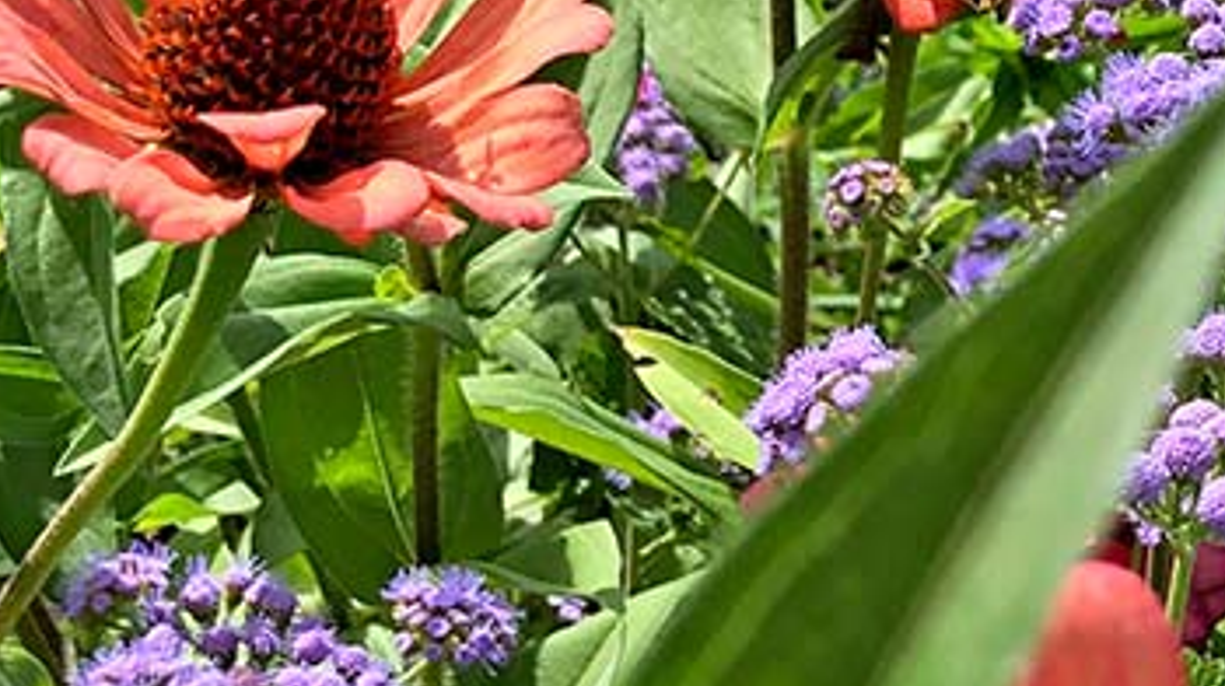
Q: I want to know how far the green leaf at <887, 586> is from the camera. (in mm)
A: Approximately 269 mm.
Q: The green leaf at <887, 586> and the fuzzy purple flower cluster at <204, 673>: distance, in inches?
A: Approximately 10 in.
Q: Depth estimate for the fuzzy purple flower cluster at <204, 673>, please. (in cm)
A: Approximately 51 cm.
